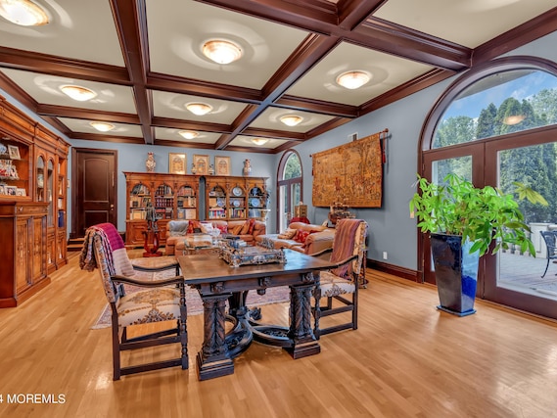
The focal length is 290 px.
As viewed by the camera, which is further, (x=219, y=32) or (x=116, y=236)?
(x=219, y=32)

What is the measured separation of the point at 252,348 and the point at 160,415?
2.94 ft

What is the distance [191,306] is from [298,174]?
579 centimetres

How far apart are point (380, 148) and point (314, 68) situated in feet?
6.25

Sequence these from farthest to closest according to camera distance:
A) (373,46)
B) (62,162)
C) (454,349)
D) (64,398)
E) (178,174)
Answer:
(178,174) → (62,162) → (373,46) → (454,349) → (64,398)

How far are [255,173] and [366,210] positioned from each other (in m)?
4.92

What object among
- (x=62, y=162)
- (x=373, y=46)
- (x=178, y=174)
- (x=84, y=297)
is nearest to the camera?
(x=373, y=46)

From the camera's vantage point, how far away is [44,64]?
3.70 metres

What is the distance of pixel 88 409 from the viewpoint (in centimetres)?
174

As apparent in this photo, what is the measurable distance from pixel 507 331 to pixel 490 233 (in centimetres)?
93

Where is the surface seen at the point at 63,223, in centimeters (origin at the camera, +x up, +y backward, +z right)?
(-28, -569, -418)

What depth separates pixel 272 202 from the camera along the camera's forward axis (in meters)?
9.85

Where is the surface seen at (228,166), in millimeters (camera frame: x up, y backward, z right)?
(1354, -9358, -1597)

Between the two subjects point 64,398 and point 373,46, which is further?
point 373,46

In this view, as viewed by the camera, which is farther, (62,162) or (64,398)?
(62,162)

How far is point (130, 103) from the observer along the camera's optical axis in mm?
5402

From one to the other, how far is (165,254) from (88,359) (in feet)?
15.5

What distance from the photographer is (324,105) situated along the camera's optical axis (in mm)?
5422

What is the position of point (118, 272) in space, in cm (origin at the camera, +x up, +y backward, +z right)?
(-52, -242, -132)

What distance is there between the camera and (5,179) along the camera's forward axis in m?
4.12

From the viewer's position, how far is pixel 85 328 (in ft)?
9.46

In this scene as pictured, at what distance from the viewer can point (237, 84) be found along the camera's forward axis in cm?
463

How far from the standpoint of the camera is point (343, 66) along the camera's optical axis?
393cm
